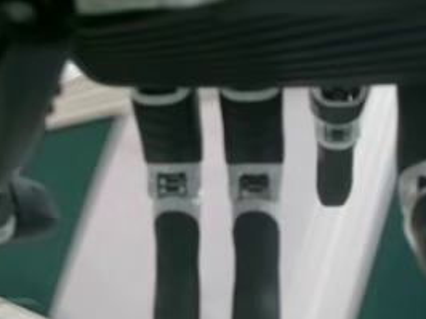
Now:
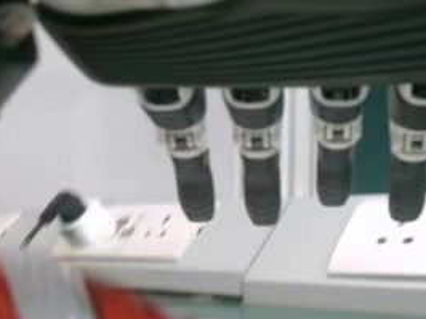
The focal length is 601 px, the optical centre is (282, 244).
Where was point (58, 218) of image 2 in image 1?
out of view
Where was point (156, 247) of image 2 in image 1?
out of view
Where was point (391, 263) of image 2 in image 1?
out of view
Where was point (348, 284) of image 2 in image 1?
out of view
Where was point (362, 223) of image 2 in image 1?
out of view
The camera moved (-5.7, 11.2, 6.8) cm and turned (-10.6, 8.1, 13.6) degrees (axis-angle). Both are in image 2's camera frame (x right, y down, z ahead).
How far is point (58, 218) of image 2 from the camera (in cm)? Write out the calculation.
Match in image 1: out of view, so can't triangulate
Depth by eye: about 61.2 cm
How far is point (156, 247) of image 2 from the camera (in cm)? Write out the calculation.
Match in image 1: out of view, so can't triangulate
Depth by eye: about 58.6 cm
